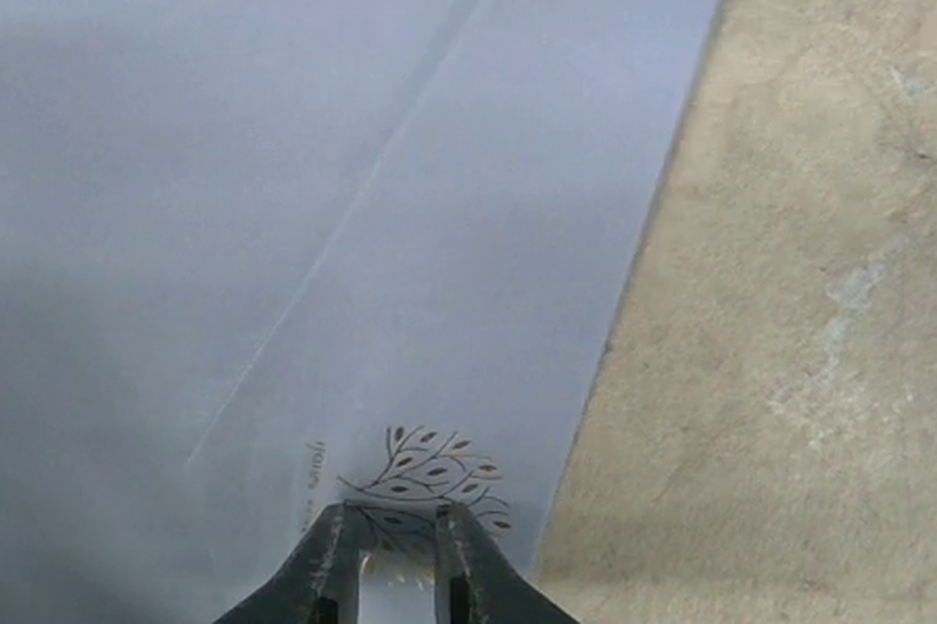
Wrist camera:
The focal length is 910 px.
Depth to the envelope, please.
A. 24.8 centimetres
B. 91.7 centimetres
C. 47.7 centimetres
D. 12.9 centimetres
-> D. 12.9 centimetres
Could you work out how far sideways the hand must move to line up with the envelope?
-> 1.6 centimetres to the left
